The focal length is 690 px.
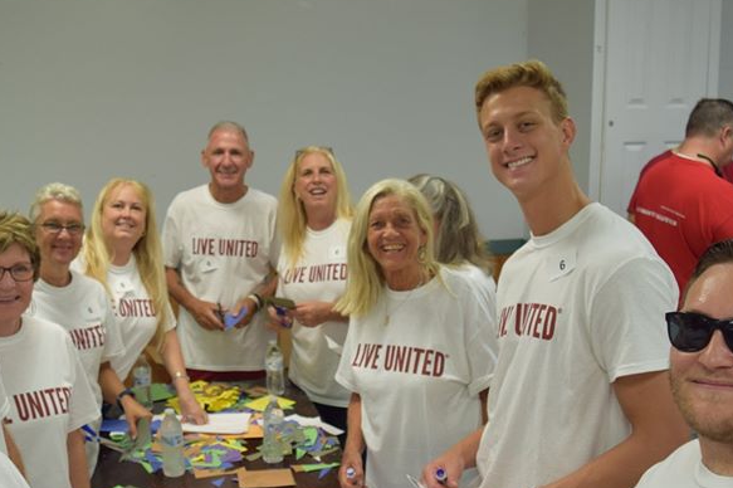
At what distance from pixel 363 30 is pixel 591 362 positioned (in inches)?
149

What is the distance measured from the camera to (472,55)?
16.7 feet

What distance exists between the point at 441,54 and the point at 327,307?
8.57 feet

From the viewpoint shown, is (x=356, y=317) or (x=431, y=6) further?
(x=431, y=6)

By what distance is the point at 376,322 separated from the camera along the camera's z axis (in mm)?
2335

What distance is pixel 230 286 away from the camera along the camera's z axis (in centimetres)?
352

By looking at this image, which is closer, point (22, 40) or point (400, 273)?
point (400, 273)

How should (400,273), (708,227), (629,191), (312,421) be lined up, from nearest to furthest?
(400,273), (312,421), (708,227), (629,191)

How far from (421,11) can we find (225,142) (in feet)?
7.01

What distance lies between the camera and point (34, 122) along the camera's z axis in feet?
14.6

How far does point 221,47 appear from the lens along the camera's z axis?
4702 millimetres

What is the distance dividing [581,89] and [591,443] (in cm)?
317

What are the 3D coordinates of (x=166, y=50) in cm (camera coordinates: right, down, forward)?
(-136, -131, 461)

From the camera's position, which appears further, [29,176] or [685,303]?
[29,176]

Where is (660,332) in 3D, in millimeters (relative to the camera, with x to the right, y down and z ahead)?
(617, 189, 1532)

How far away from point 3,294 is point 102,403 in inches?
40.6

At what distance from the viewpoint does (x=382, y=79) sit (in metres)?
4.97

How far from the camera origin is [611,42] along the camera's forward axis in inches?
168

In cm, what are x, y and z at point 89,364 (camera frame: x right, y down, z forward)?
(-112, 48, 268)

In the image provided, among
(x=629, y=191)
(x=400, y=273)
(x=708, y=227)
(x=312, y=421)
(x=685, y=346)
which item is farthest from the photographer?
(x=629, y=191)

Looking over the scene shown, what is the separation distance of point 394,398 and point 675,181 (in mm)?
2132

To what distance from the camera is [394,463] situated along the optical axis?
7.13 feet

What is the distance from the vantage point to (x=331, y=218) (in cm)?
344
